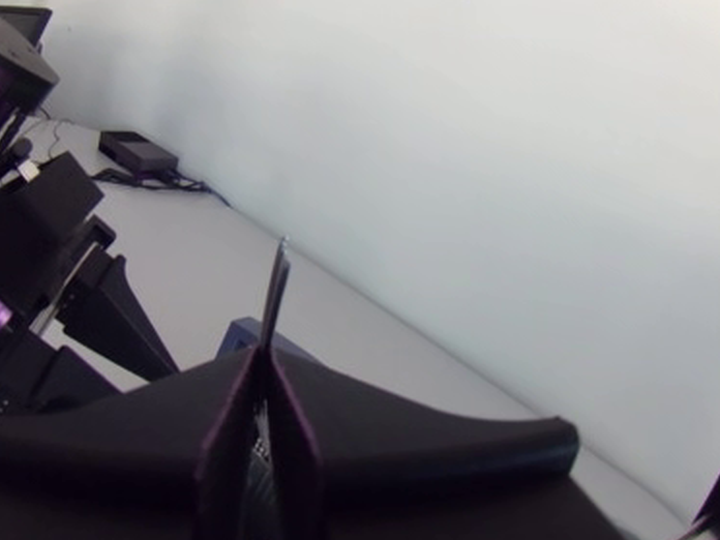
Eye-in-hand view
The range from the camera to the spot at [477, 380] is 732 mm.
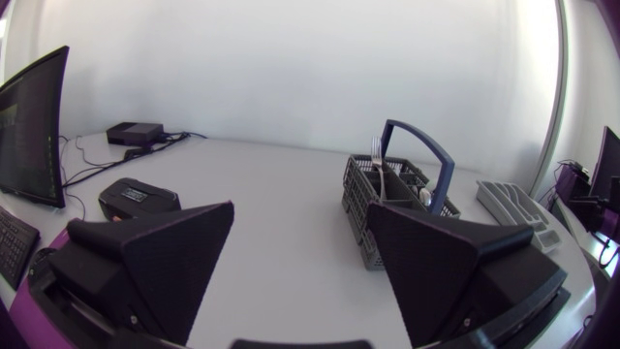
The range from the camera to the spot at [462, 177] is 698 mm.
